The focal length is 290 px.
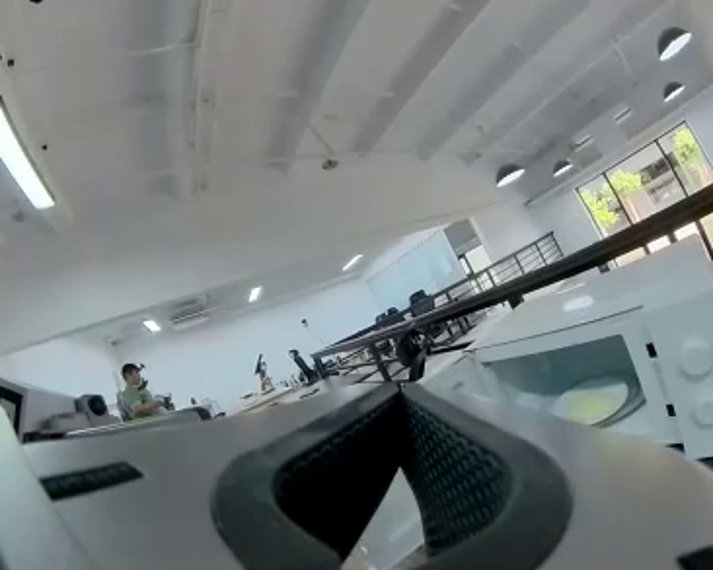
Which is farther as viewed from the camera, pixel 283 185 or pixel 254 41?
pixel 283 185

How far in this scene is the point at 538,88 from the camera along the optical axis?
3982mm

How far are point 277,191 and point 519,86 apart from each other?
443.8cm

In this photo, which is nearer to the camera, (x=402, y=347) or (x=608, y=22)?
(x=402, y=347)

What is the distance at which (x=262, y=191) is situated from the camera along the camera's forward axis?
4088 mm

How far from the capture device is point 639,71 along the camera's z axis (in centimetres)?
332.5

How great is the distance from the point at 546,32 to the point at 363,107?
9.699 feet

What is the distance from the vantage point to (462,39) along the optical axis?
2817 millimetres

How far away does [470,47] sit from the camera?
117.59 inches

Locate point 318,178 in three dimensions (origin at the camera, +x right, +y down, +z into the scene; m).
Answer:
(-0.629, -1.668, 4.457)

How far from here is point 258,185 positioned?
13.386 ft

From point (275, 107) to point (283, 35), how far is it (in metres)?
0.983

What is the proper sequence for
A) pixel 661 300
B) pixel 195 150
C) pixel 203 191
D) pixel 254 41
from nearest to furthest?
pixel 661 300 < pixel 254 41 < pixel 195 150 < pixel 203 191

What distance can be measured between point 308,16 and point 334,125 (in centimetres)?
185.8

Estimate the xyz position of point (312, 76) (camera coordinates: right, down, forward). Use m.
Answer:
(-0.570, -2.318, 2.850)

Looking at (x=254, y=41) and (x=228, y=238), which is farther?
(x=228, y=238)

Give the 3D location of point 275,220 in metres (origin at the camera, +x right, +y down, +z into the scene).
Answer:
(-1.162, -0.890, 4.111)

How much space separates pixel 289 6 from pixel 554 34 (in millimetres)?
3604

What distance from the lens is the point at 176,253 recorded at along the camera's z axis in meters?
3.562

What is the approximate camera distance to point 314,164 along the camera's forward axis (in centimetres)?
446.4

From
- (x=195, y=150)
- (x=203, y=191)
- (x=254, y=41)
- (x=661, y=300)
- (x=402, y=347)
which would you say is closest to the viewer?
(x=661, y=300)

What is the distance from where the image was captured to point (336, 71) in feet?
8.862

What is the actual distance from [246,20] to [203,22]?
1.930ft
